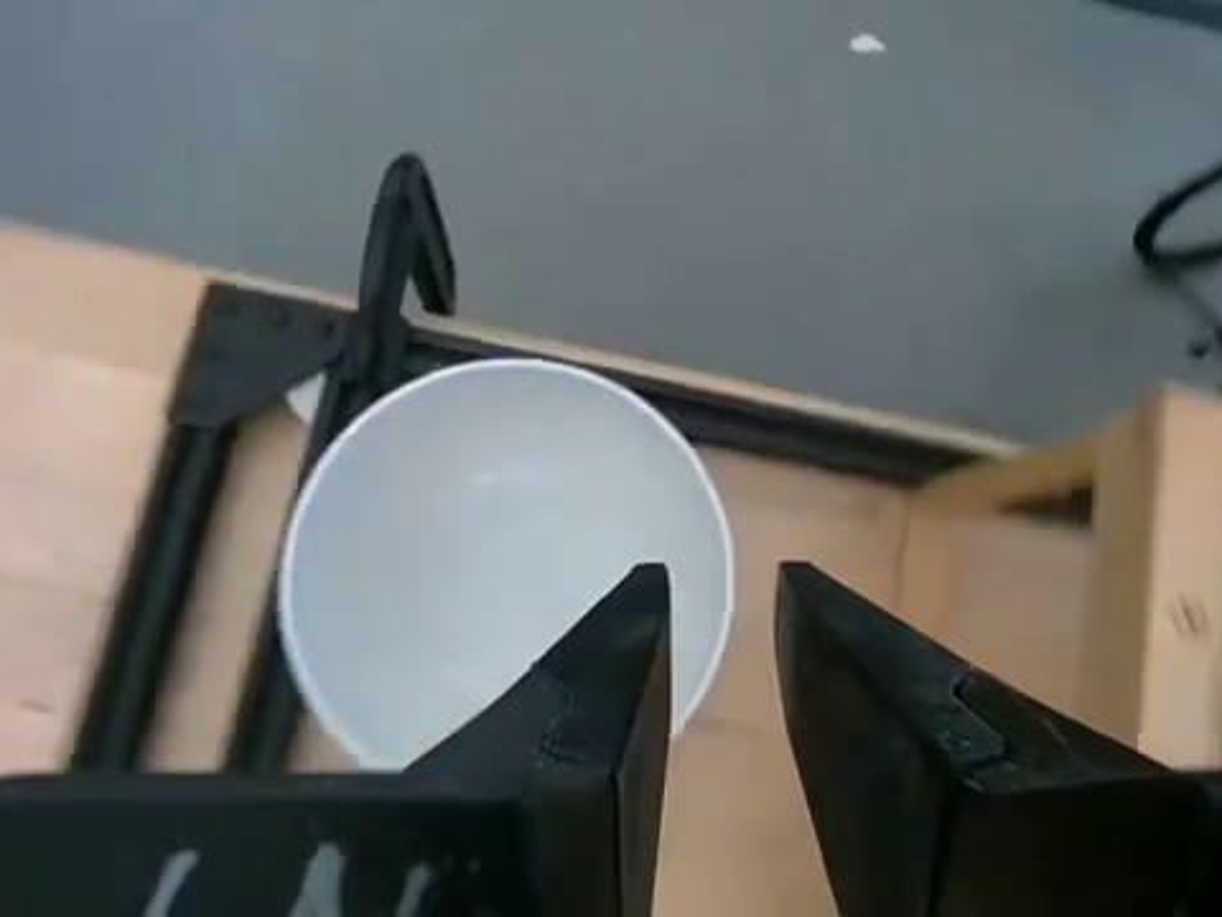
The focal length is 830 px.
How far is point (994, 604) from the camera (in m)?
0.368
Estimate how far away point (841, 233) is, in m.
1.299
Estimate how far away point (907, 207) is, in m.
1.316
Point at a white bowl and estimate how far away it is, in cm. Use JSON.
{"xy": [510, 482], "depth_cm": 34.2}
